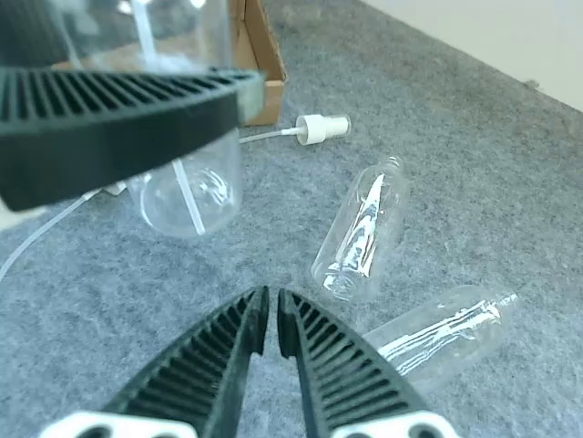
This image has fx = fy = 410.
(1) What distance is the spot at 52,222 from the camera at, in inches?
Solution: roughly 10 in
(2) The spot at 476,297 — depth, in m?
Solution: roughly 0.28 m
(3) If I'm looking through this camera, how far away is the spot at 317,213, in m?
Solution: roughly 0.30 m
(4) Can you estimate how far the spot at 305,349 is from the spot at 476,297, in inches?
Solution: roughly 9 in
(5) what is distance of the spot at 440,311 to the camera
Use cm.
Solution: roughly 27 cm
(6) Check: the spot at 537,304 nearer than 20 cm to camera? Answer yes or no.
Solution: no
